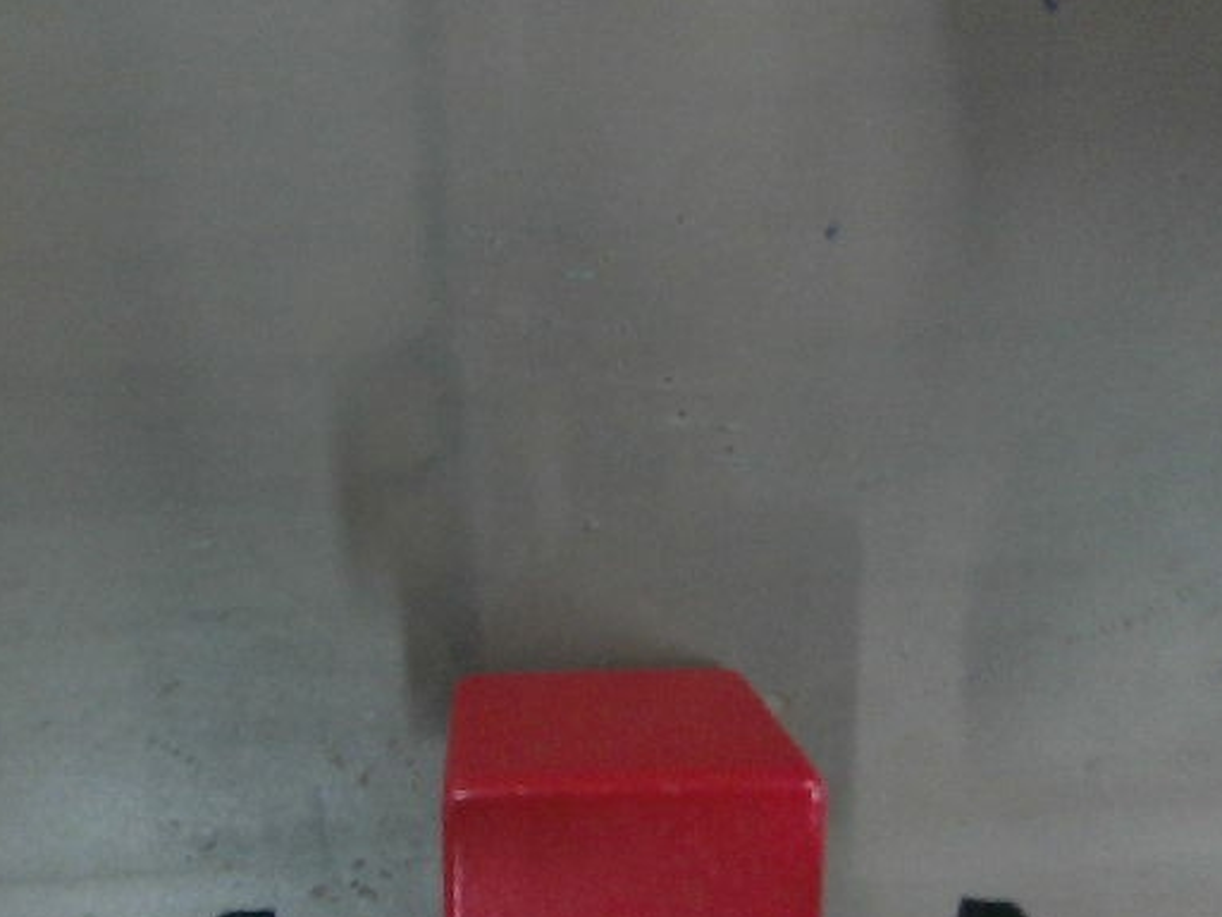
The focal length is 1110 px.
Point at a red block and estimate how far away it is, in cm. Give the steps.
Pixel: (636, 815)
Endpoints: (447, 887), (819, 887)
Apparent span = 819 - 447 = 372 px
Physical span ~ 4.7 cm
Depth = focal length * physical span / apparent span = 1110 * 4.7 / 372 = 14.0 cm
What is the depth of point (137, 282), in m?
0.170
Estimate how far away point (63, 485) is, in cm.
17.5
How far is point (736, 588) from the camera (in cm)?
18.0
